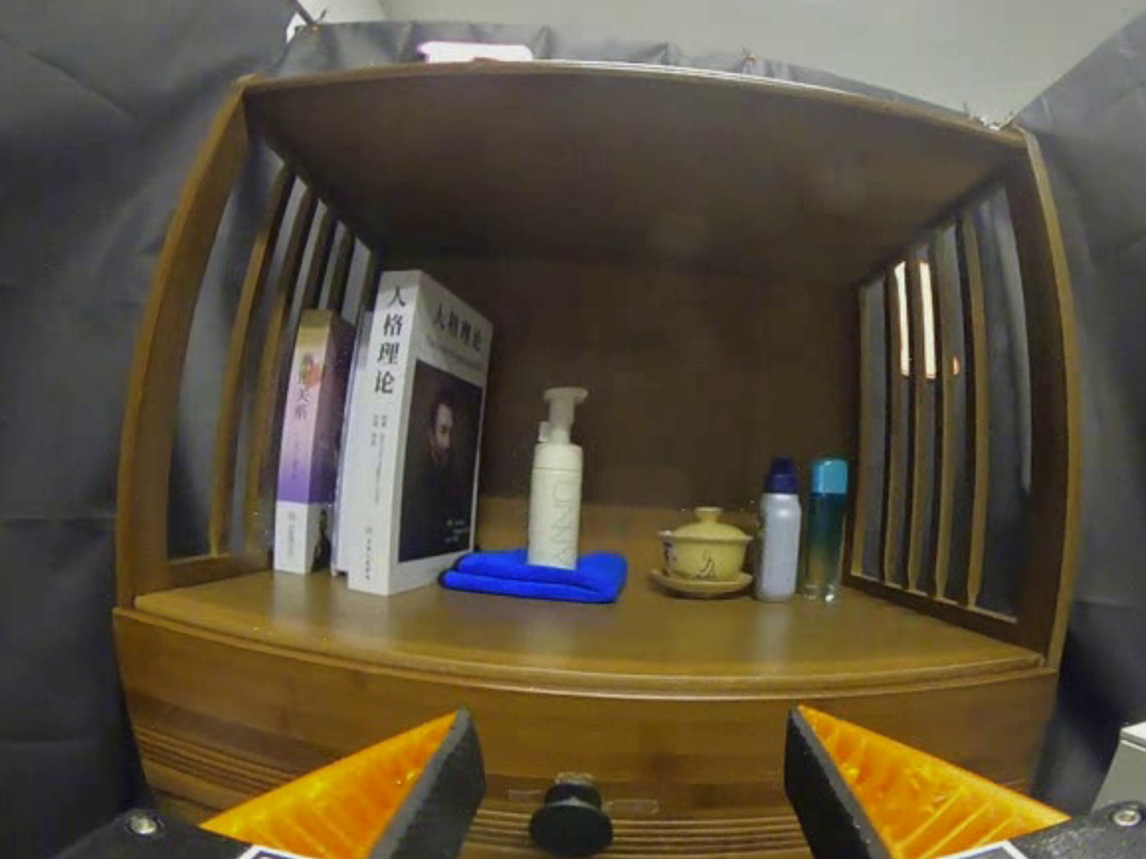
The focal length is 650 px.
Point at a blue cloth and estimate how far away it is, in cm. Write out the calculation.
Position in the image: (503, 574)
Opposite edges: (448, 571), (626, 579)
Size in the image = sqrt((626 - 448)^2 + (579 - 571)^2) = 178 px
Physical size: about 14.2 cm
Distance = focal length * physical size / size in the image = 650 * 14.2 / 178 = 51.9 cm
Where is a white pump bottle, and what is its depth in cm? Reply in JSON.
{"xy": [557, 456], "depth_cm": 55.1}
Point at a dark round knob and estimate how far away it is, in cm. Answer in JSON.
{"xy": [574, 828], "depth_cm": 24.6}
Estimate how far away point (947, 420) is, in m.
0.461
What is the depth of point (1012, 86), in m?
1.280
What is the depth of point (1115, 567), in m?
0.884
